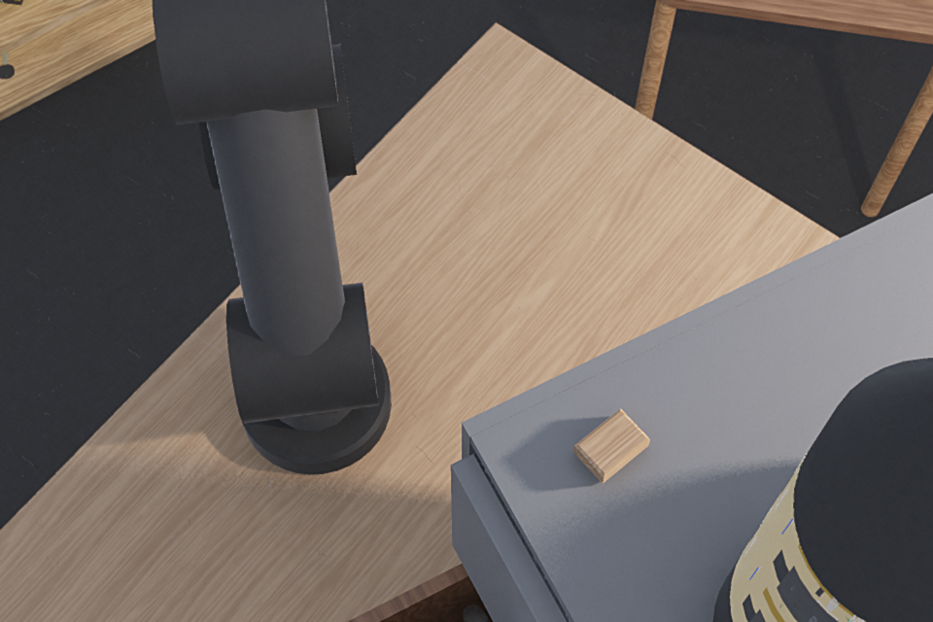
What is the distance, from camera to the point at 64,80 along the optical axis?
2228mm

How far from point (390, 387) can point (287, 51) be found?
389 mm

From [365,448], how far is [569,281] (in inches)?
9.74

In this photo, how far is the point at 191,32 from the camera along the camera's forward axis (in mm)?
850

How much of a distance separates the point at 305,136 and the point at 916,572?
635 mm

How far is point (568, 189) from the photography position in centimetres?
128.4

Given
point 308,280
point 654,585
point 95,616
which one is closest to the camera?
point 654,585

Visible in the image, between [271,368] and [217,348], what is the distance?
188 mm

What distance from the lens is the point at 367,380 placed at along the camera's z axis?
1048mm

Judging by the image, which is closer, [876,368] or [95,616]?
[876,368]

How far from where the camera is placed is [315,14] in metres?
0.856

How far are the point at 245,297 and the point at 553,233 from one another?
13.82 inches

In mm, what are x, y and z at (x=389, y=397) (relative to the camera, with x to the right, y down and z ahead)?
(-66, 74, 1153)

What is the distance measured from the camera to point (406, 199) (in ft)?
4.192

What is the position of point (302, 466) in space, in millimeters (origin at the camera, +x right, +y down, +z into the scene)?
(-137, 130, 1133)

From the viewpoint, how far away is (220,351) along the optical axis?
120.7 cm

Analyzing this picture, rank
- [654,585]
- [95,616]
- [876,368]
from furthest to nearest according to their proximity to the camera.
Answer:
1. [95,616]
2. [876,368]
3. [654,585]

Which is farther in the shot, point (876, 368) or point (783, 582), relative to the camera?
point (876, 368)

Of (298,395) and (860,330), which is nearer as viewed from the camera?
(860,330)

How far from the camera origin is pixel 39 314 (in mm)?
2052

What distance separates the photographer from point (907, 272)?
2.061ft

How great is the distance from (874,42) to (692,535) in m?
1.896

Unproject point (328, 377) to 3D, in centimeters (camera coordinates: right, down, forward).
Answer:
(-10.7, 5.1, 104.3)
